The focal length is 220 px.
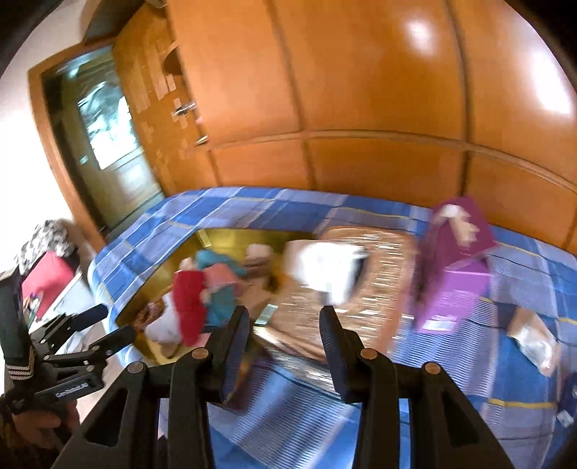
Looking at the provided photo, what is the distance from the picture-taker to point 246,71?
0.430 meters

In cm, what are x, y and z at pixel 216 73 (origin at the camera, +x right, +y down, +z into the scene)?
(-19.2, -51.8, 46.7)

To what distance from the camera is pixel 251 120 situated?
536 millimetres

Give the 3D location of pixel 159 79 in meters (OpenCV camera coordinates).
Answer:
(-0.836, -1.163, 0.979)

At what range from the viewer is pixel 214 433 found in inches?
7.31

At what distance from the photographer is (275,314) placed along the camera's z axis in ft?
0.627

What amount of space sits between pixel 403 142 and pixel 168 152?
1.664 meters

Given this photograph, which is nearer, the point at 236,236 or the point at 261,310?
the point at 261,310

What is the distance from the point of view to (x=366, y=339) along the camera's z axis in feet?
0.477

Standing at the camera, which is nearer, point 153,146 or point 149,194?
point 153,146

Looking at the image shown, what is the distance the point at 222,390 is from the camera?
0.204 ft

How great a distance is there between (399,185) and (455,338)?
14.18 inches

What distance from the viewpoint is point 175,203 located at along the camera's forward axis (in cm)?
79.4

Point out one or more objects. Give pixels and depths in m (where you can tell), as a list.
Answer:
- red sock (188,300): 0.260 m
- tray (224,237): 0.440 m
- clear wrapper (533,342)

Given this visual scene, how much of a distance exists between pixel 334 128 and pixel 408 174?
0.649 ft

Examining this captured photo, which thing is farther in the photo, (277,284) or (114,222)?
(114,222)

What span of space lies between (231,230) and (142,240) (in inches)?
15.84

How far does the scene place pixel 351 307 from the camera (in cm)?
17.0
